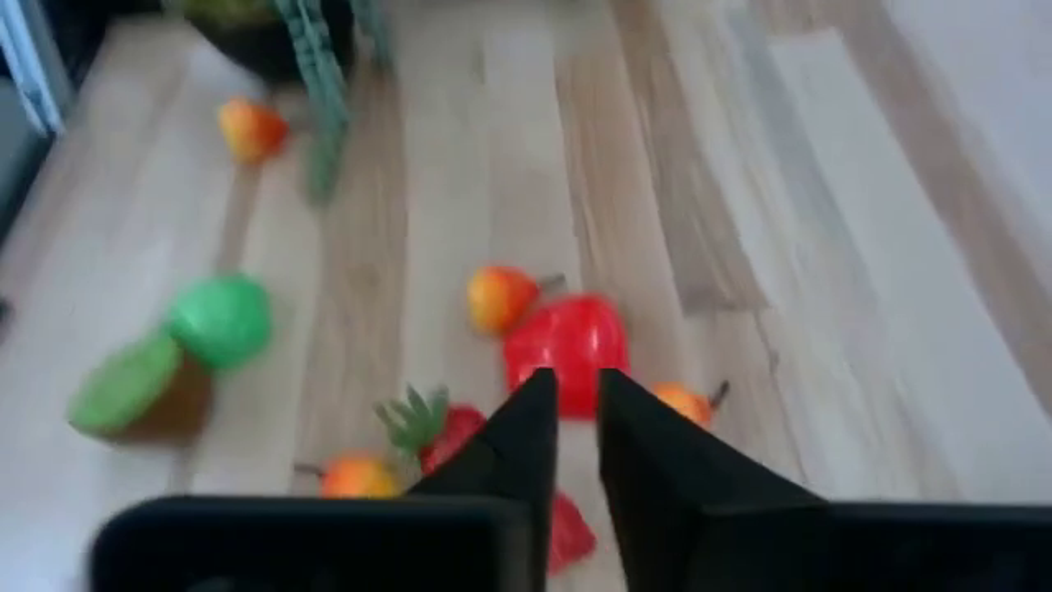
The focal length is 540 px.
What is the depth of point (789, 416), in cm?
21.9
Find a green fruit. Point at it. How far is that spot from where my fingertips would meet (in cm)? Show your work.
Where the fingertips would meet: at (578, 387), depth ≈ 10.9 cm
Green fruit: at (221, 313), depth ≈ 24.5 cm
Ahead = object depth − fingertip depth = 24.5 − 10.9 = 13.6 cm
Right of the fingertips ≈ -15.2 cm
Down from the fingertips ≈ -1.1 cm
Total distance = √(ahead² + right² + down²) = √(13.6² + (-15.2)² + (-1.1)²) = 20.4 cm
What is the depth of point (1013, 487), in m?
0.20
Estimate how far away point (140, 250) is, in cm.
29.3
